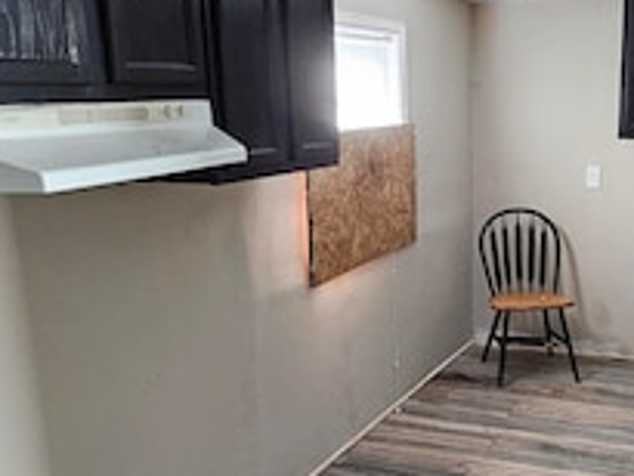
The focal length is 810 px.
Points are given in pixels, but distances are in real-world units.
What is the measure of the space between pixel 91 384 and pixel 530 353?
3.29 metres

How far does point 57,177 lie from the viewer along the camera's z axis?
5.20 feet

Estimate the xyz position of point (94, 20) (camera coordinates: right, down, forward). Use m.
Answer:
(-0.45, -0.46, 1.94)

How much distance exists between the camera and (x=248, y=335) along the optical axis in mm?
3077

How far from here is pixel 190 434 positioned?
2.80 meters

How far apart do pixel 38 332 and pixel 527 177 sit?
3.42 metres

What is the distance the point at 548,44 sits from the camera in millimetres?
4773

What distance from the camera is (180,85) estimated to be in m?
2.16

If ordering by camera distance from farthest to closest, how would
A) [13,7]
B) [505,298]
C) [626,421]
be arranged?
[505,298] > [626,421] > [13,7]

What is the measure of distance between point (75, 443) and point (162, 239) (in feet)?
2.14

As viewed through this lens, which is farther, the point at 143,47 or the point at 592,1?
the point at 592,1

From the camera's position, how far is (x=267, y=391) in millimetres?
3193

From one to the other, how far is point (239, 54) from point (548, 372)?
122 inches

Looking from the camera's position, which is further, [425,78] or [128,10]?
[425,78]

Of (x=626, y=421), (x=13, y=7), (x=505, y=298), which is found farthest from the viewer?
(x=505, y=298)

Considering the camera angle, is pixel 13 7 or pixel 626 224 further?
pixel 626 224

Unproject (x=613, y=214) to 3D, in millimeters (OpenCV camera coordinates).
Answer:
(1822, -145, 4719)

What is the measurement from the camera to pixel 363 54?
13.3 ft

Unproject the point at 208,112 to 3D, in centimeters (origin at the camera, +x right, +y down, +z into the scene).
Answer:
(-25, -31, 223)

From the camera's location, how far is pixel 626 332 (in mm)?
4773

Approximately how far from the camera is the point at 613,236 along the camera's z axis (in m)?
4.74

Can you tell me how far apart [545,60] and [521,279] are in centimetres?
135

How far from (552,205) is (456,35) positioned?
1.16 metres
